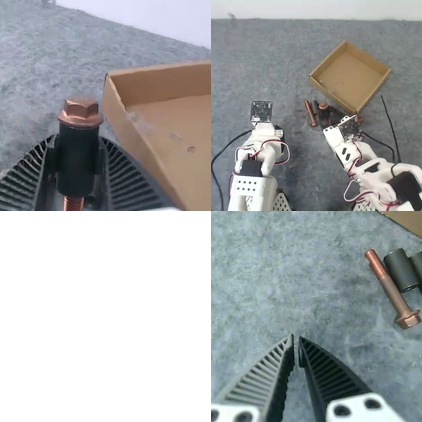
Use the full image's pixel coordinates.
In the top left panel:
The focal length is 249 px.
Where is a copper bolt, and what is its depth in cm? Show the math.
Pixel: (80, 113)
Opposite edges: (60, 112), (98, 112)
Apparent size = 98 - 60 = 38 px
Physical size ~ 1.7 cm
Distance = focal length * physical size / apparent size = 249 * 1.7 / 38 = 11.1 cm
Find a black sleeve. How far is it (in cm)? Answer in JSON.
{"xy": [77, 163], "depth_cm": 10.7}
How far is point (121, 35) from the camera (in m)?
0.424
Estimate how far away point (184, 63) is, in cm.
26.0
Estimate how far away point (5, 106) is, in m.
0.247
